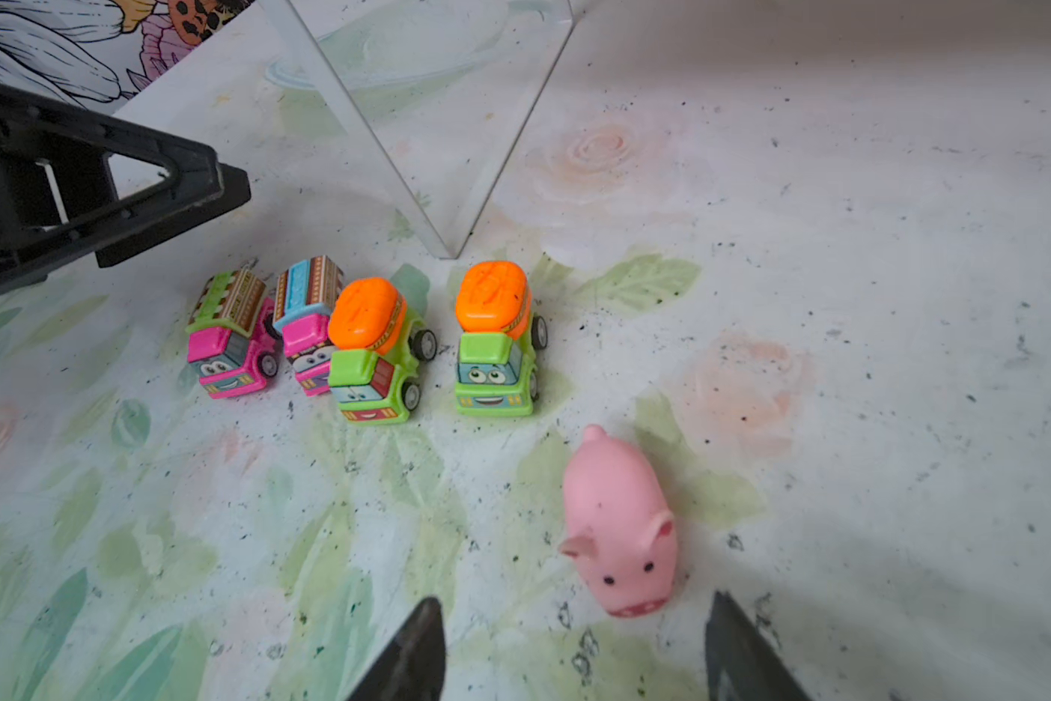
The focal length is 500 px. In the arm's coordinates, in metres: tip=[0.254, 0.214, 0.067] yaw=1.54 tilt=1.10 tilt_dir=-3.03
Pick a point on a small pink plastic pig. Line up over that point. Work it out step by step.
Small pink plastic pig: pixel (620, 545)
Going straight down, the gripper lands at: (629, 653)
Offset right in the image: about 0.003 m
Offset up in the image: about 0.022 m
Image right, in the arm's axes = (cos(yaw), sin(yaw)) = (cos(1.54), sin(1.54)) = (0.031, 1.000)
Image up, in the arm's axes = (-sin(yaw), cos(yaw)) = (-1.000, 0.031)
Move = offset right * image right + offset up * image up = 0.003 * (0.031, 1.000) + 0.022 * (-1.000, 0.031) = (-0.022, 0.004) m
New position = tip + move = (0.254, 0.214) + (-0.022, 0.004) = (0.232, 0.218) m
Length of the move = sqrt((-0.022)^2 + 0.004^2) = 0.022 m
Lined up already (within 0.02 m)? 0.022 >= 0.02, so no
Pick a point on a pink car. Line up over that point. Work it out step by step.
Pink car: pixel (230, 336)
Going straight down, the gripper lands at: (629, 653)
Offset right in the image: about -0.166 m
Offset up in the image: about 0.118 m
Image right, in the arm's axes = (cos(yaw), sin(yaw)) = (cos(1.54), sin(1.54)) = (0.031, 1.000)
Image up, in the arm's axes = (-sin(yaw), cos(yaw)) = (-1.000, 0.031)
Move = offset right * image right + offset up * image up = -0.166 * (0.031, 1.000) + 0.118 * (-1.000, 0.031) = (-0.123, -0.162) m
New position = tip + move = (0.254, 0.214) + (-0.123, -0.162) = (0.131, 0.052) m
Length of the move = sqrt((-0.123)^2 + (-0.162)^2) = 0.203 m
Lined up already (within 0.02 m)? 0.203 >= 0.02, so no
